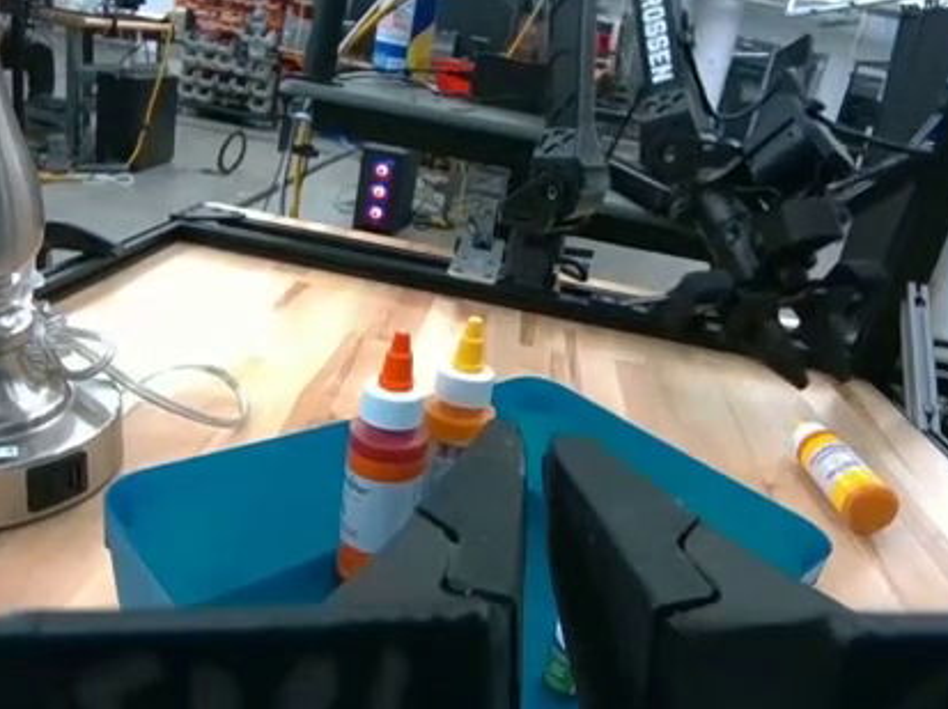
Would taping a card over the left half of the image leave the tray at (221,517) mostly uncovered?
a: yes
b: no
b

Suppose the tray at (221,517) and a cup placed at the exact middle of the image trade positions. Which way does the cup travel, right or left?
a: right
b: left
b

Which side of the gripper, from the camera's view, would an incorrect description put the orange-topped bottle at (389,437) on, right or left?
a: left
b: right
b

